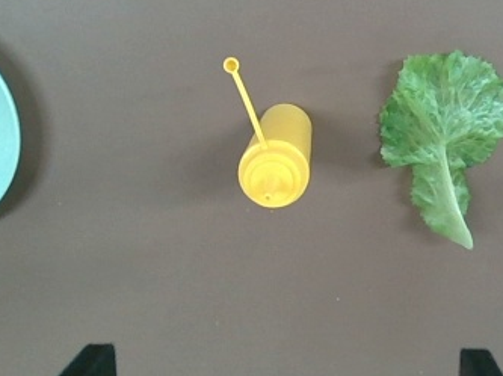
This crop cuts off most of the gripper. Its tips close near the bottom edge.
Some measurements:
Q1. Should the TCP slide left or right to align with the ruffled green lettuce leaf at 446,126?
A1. That's right.

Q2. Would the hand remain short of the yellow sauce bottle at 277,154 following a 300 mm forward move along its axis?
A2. nope

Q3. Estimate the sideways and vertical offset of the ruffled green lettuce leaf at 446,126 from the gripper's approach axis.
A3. The in-plane displacement from the gripper axis to the ruffled green lettuce leaf at 446,126 amounts to 11.4 cm right and 3.9 cm up.

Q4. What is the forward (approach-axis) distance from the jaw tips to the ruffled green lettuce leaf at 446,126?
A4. The ruffled green lettuce leaf at 446,126 is 34.9 cm ahead.

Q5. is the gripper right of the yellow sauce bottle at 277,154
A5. yep

